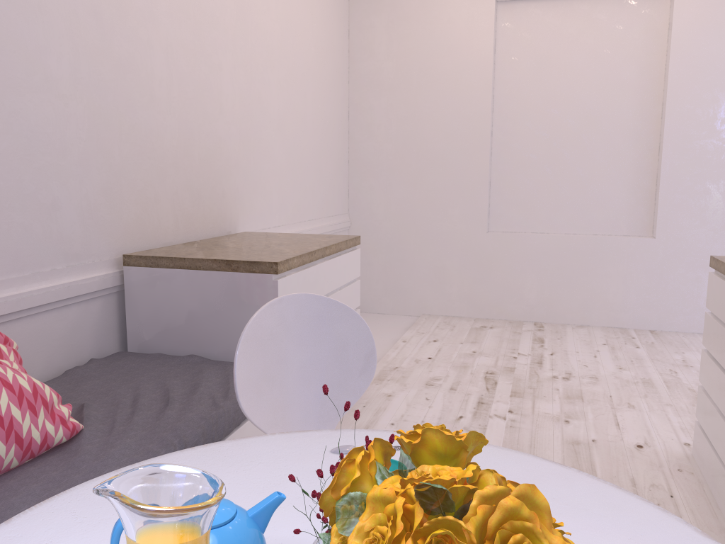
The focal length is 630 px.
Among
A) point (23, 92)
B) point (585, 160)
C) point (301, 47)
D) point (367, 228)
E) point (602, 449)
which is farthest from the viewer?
point (367, 228)

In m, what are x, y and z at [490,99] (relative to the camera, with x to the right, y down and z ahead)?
(0.98, -1.33, 4.83)

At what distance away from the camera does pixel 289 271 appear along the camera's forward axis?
2.42m

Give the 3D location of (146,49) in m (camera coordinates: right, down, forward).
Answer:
(-0.89, -0.92, 2.58)

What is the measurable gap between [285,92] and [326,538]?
147 inches

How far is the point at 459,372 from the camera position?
370cm

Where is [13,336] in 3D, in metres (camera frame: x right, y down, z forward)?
(-1.12, 0.21, 2.00)

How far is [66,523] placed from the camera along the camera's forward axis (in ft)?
3.14

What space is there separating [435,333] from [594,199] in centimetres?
163

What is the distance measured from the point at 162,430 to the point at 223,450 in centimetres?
52

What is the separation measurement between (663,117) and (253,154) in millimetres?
3045

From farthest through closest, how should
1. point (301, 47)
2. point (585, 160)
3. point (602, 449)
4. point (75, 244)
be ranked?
point (585, 160) → point (301, 47) → point (602, 449) → point (75, 244)

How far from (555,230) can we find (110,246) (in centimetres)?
357

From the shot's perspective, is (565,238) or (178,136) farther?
(565,238)

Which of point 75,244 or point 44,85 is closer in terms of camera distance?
point 44,85

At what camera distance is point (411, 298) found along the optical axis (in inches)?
207

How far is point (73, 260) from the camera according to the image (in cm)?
224

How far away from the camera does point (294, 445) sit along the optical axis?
48.6 inches

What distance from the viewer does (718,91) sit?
439 centimetres

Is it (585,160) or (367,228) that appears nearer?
(585,160)

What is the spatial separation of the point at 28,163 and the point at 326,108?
2874 mm

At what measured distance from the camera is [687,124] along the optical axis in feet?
14.7

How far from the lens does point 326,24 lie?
4.57 metres
